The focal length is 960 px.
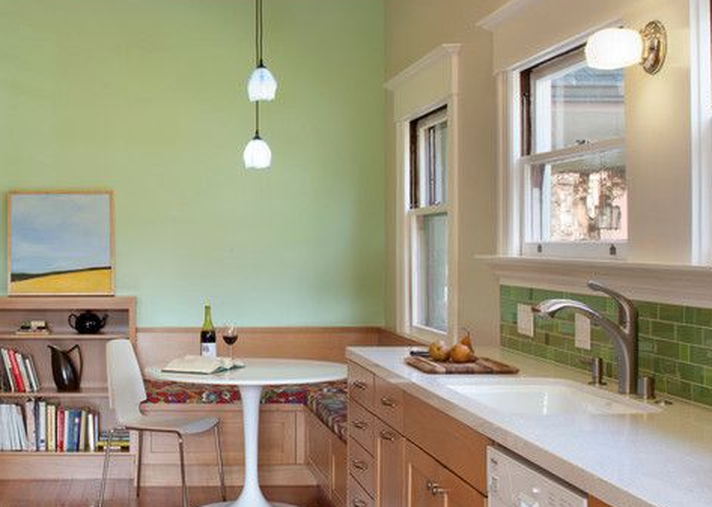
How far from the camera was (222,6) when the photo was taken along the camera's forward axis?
571 centimetres

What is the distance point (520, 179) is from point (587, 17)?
2.75 ft

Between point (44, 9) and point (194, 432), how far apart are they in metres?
2.73

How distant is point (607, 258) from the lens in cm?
304

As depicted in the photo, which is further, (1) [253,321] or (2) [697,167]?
(1) [253,321]

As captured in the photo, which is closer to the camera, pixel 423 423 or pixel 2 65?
pixel 423 423

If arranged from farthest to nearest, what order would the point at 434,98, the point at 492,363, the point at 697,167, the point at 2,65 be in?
the point at 2,65
the point at 434,98
the point at 492,363
the point at 697,167

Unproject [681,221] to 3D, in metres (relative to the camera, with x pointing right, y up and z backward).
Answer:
(0.86, 0.09, -2.64)

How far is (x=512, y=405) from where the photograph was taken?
294 cm

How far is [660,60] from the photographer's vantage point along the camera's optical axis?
2729 millimetres

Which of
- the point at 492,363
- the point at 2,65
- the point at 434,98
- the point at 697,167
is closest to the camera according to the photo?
the point at 697,167

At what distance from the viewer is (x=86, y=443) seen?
5.35 metres

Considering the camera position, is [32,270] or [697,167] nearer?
[697,167]

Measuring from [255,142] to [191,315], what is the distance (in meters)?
1.26

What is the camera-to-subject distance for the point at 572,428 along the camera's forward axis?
88.5 inches

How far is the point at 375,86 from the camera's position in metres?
5.84

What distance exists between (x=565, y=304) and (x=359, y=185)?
126 inches

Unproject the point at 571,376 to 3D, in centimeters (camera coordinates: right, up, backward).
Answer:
(69, -40, -315)

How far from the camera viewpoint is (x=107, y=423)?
215 inches

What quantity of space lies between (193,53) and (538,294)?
9.83 ft

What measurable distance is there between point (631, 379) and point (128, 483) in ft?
11.0

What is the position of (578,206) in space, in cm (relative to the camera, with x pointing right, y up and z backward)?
(77, 16, -341)

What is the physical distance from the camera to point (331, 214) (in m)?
5.82
